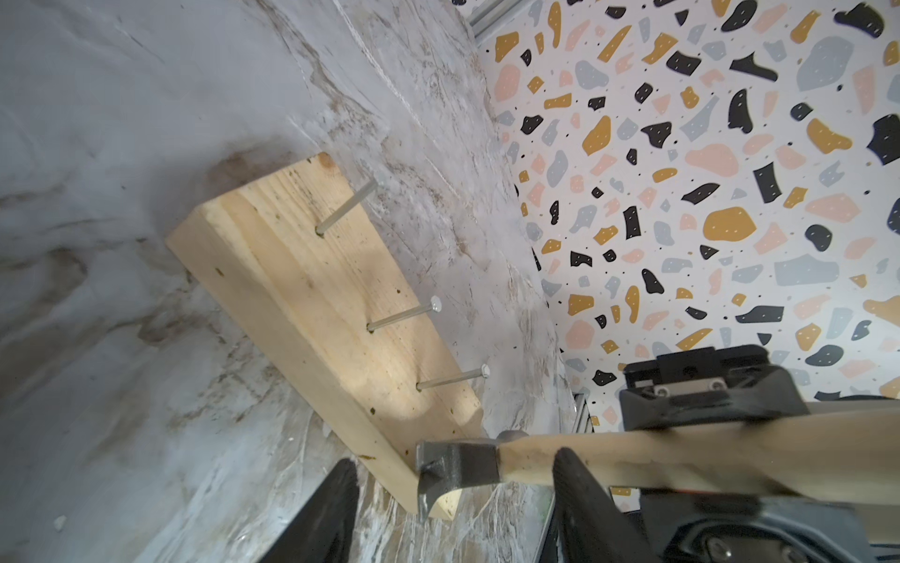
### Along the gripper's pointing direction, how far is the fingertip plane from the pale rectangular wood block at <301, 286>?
65 mm

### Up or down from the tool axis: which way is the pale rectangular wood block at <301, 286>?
up

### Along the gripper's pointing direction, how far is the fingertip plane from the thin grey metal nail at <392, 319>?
71 mm

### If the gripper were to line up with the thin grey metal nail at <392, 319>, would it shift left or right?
left

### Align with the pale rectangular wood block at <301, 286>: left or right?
left

